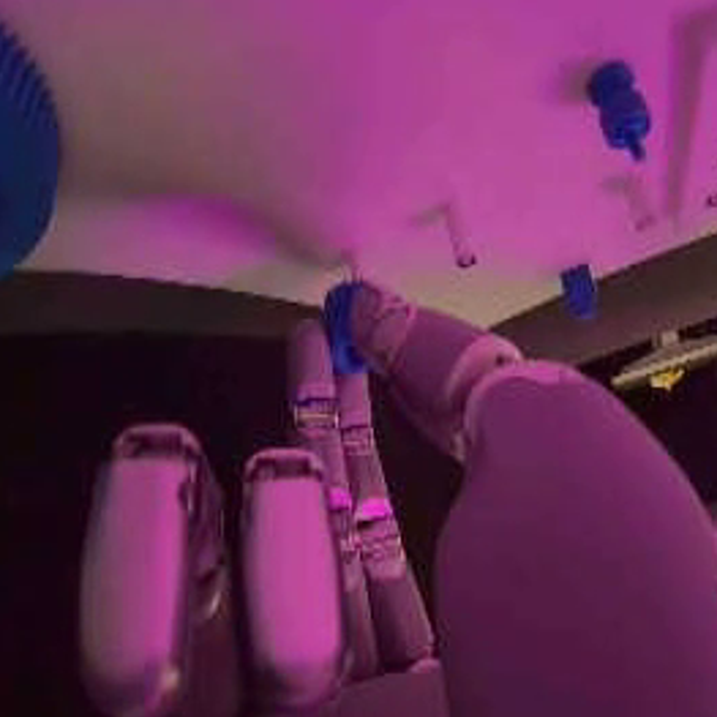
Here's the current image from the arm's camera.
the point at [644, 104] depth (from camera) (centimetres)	7.4
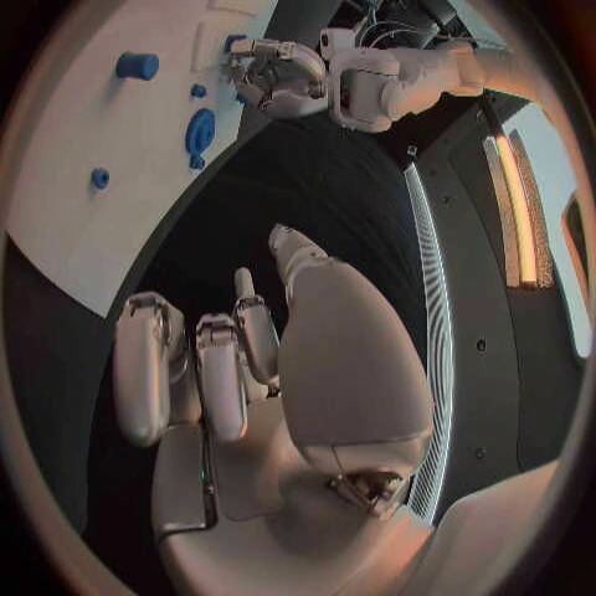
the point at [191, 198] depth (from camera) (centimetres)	29.0
